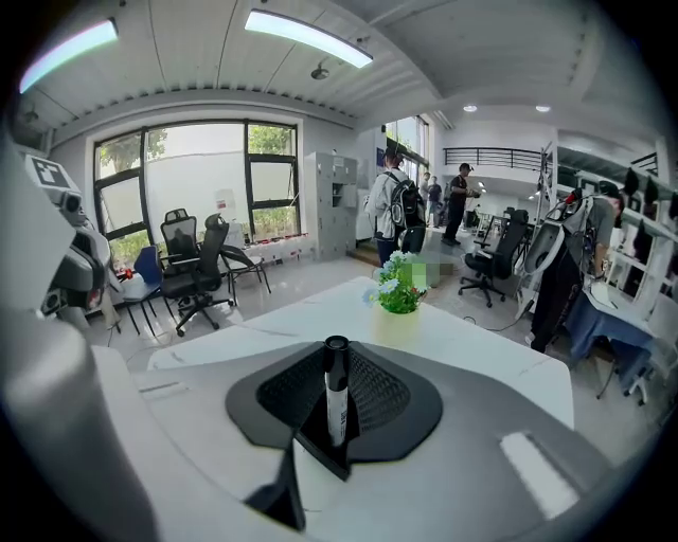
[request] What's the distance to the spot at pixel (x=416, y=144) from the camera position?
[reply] It's 4.1 metres away.
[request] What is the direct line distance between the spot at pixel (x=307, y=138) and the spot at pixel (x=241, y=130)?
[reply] About 1.2 metres.
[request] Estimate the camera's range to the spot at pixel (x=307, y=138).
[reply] Roughly 2.4 metres.
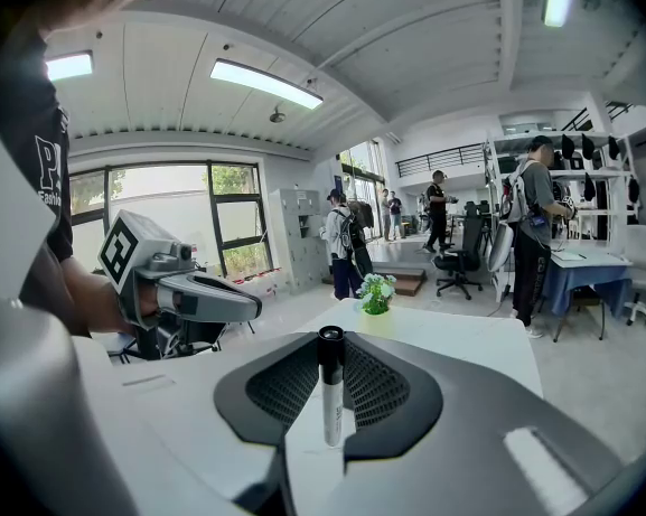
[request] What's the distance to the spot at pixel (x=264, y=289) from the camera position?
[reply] It's 2.8 metres away.
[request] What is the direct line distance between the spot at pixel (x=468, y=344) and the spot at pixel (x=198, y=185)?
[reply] About 3.5 metres.
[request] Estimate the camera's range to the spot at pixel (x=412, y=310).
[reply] Roughly 0.6 metres.
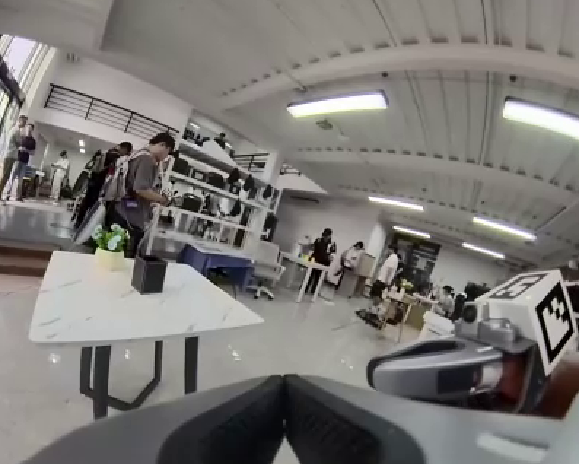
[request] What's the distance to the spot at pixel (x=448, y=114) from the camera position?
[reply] It's 2.1 metres away.
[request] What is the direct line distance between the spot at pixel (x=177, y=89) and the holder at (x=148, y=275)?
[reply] About 3.3 metres.
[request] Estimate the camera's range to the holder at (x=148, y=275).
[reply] Roughly 0.6 metres.
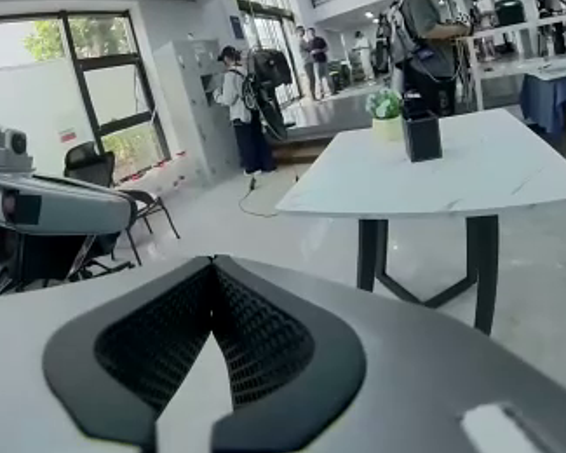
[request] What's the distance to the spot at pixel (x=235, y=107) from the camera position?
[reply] It's 2.9 metres away.
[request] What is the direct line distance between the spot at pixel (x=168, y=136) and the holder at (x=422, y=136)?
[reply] About 3.3 metres.
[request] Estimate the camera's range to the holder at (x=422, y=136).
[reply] Roughly 0.7 metres.
